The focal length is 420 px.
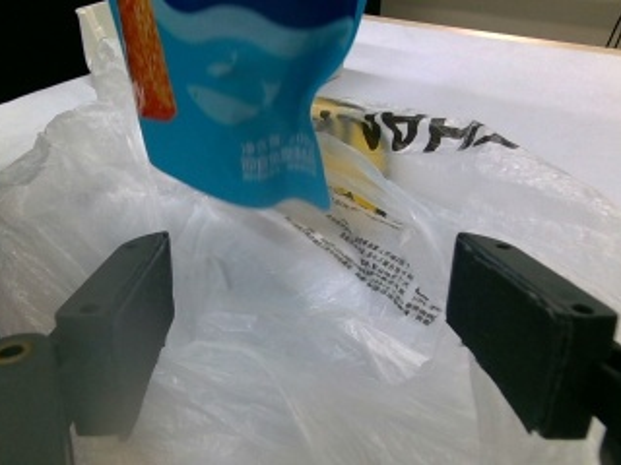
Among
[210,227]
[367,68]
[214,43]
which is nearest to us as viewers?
[214,43]

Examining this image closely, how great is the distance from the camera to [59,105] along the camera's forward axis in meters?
0.470

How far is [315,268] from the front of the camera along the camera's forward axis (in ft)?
0.758

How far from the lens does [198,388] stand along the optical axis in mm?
186

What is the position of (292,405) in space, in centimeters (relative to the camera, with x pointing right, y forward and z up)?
(-0.8, 18.0, -7.4)

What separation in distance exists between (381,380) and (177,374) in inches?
3.58

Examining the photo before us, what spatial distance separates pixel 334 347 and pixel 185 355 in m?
0.071

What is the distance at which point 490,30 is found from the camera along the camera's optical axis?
1509 mm

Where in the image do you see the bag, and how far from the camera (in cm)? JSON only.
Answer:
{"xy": [270, 386], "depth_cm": 18.6}

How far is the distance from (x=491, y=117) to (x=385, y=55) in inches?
6.88

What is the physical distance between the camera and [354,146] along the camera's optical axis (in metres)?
0.228

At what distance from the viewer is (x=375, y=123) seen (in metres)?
0.219

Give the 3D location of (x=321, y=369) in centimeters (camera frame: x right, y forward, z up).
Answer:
(0.4, 19.1, -6.1)

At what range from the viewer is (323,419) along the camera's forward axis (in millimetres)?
176

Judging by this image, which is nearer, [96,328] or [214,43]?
[96,328]

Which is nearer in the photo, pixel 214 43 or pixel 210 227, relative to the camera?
pixel 214 43

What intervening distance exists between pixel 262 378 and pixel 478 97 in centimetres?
31.0

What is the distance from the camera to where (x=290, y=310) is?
0.212 metres
